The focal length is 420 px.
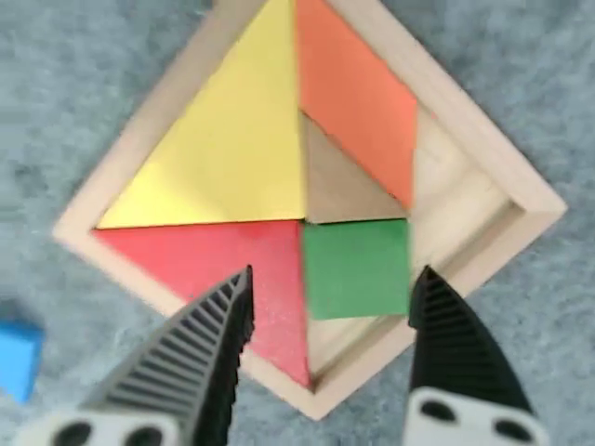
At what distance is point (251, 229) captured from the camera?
147 millimetres

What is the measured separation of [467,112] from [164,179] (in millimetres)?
98

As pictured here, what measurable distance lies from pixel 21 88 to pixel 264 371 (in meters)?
0.135

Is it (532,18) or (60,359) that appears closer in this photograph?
(532,18)

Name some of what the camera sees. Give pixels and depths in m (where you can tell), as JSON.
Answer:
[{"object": "yellow triangle", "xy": [233, 150], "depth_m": 0.136}, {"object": "square wooden tray", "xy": [530, 207], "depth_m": 0.134}, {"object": "orange parallelogram", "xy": [358, 103], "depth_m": 0.128}, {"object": "brown triangle", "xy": [339, 181], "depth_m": 0.137}, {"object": "red triangle", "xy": [233, 269]}, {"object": "green square", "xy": [355, 269], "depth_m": 0.148}]

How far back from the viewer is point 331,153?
0.134 metres

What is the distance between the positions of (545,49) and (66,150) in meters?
0.157

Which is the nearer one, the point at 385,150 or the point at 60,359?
the point at 385,150

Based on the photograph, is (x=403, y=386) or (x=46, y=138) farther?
(x=403, y=386)

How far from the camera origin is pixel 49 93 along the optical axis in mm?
143

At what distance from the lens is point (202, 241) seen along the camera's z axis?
150 mm

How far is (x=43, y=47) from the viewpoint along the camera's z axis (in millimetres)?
137

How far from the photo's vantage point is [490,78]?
0.123 m

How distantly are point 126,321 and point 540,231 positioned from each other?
15.8cm

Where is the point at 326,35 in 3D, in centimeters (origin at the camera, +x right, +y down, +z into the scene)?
(0.9, -5.5, 12.1)

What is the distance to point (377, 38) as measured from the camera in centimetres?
11.8

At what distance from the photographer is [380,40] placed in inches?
4.64

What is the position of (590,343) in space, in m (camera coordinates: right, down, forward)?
(0.112, 0.045, 0.159)
